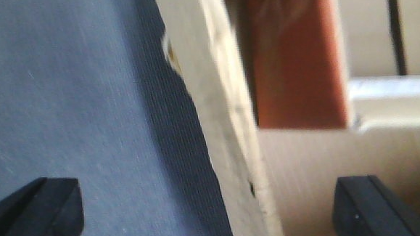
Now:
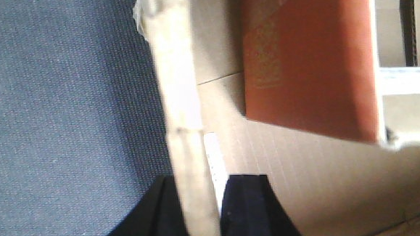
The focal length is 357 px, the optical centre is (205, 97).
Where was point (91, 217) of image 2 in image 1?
[137, 215]
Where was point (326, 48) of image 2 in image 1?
moved
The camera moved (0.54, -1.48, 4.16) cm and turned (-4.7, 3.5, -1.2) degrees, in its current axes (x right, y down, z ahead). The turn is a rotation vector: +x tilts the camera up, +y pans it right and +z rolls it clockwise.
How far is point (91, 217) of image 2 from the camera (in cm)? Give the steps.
Match in image 1: (137, 215)
Lens distortion: small
Corrected for the turn = (137, 215) rotated by (4.7, -3.5, 1.2) degrees = (114, 183)
Disparity in y = 183 − 217 = -34 px
Pixels from centre = 183 − 97 = 86 px
Depth = (focal length × move down − pixels from centre × move ahead) ÷ disparity = (357 × (-1.48) − 86 × 4.16) ÷ (-34) = (-528.36 − 357.76) ÷ (-34) = -886.12 ÷ (-34) = 26.1 cm
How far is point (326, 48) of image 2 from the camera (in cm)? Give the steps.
Match in image 1: it moved, so can't triangulate
Depth by eye ≈ 12.2 cm
